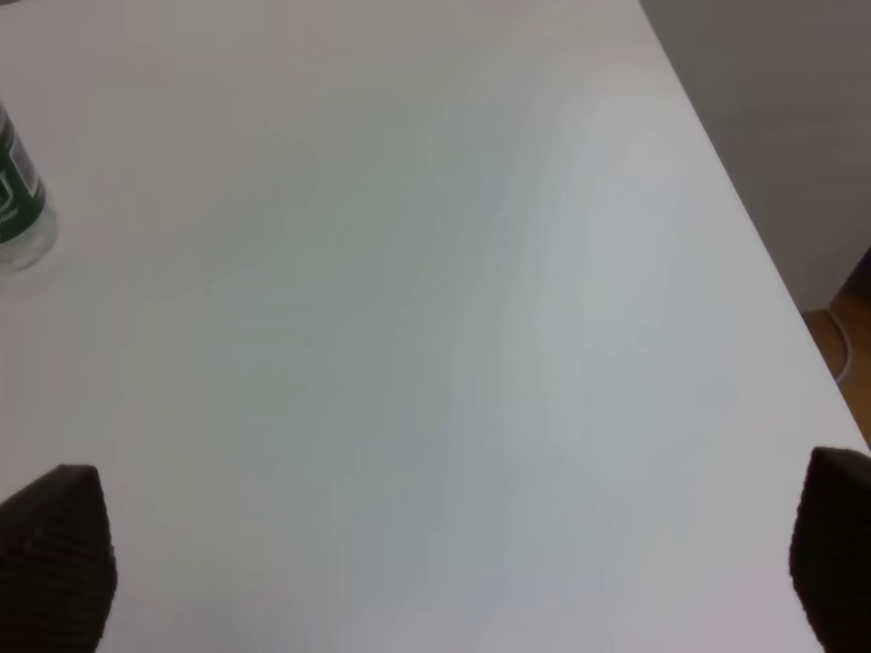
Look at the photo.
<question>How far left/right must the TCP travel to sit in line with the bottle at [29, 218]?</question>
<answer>left 19.2 centimetres</answer>
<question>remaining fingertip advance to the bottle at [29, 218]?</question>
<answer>roughly 30.3 centimetres</answer>
